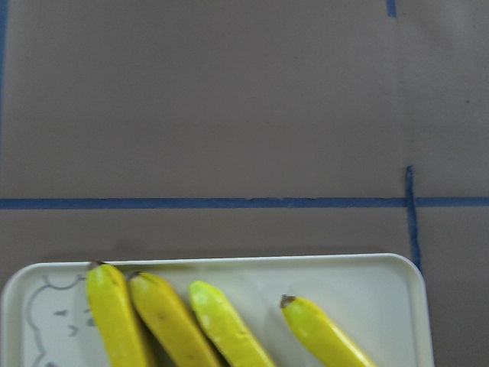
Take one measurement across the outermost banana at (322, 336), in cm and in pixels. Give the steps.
Physical size: about 3.2 cm
Edges: (309, 350), (335, 324)
Apparent size = sqrt((335 - 309)^2 + (350 - 324)^2) = 37 px
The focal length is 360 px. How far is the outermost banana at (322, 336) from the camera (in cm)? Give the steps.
Depth = focal length * physical size / apparent size = 360 * 3.2 / 37 = 31.1 cm
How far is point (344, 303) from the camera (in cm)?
34.0
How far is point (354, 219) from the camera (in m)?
0.355
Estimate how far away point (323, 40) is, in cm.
37.9
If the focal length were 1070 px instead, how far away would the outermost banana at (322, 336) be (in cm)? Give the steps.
Depth = focal length * physical size / apparent size = 1070 * 3.2 / 37 = 92.5 cm
